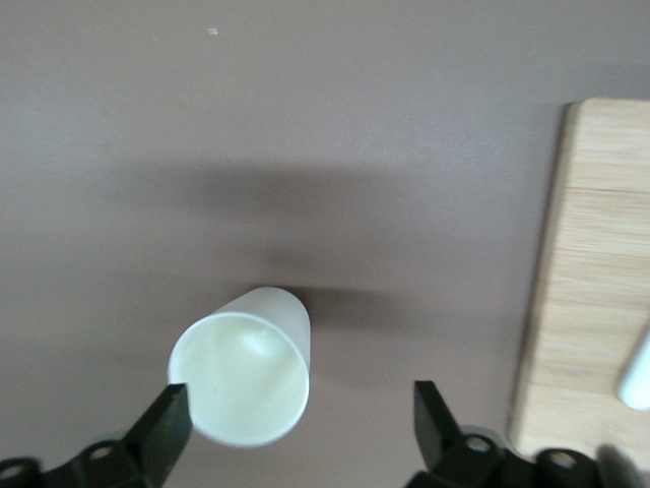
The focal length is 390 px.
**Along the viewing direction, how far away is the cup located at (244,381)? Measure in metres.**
0.259m.

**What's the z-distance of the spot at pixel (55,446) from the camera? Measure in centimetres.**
Looks like 31.9cm.

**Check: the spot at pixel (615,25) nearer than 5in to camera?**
Nope

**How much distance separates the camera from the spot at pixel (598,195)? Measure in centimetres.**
Maybe 23.4cm.

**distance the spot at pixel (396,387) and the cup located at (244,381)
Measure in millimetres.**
About 108mm.

